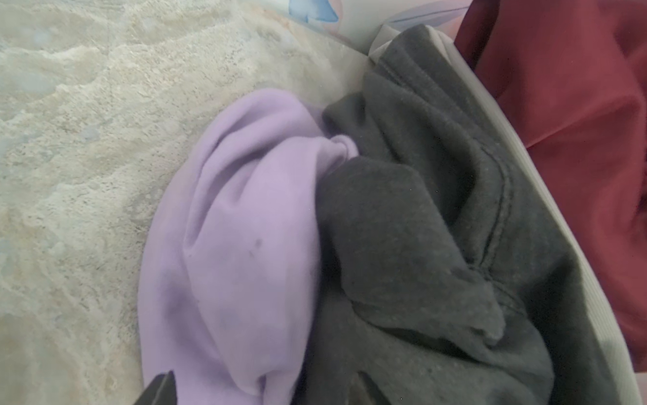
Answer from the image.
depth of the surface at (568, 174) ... 16.9 centimetres.
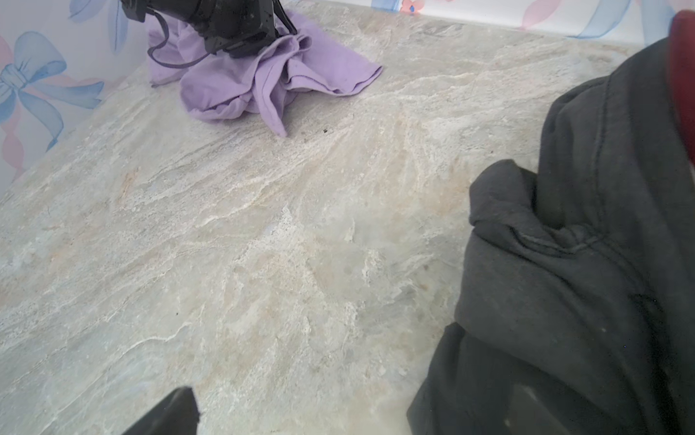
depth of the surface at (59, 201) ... 45.1 centimetres.
